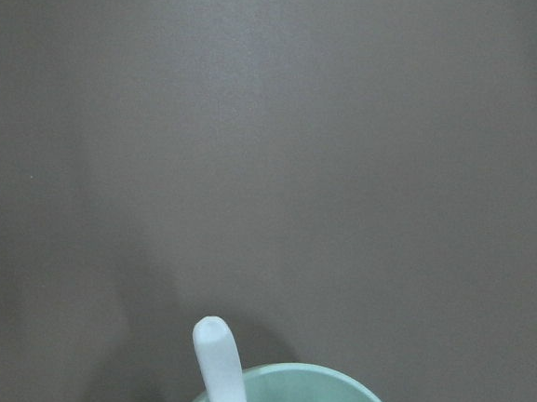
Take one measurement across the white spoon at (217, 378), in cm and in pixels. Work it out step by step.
Physical size: about 1.8 cm
Edges: (205, 382), (241, 372)
Apparent size = sqrt((241 - 205)^2 + (382 - 372)^2) = 37 px
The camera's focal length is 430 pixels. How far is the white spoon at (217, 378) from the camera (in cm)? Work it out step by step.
Distance = focal length * physical size / apparent size = 430 * 1.8 / 37 = 20.9 cm
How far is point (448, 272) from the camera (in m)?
0.30
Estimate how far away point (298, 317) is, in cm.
26.3
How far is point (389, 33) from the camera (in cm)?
31.1
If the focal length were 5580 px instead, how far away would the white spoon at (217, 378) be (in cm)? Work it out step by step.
Distance = focal length * physical size / apparent size = 5580 * 1.8 / 37 = 271.5 cm
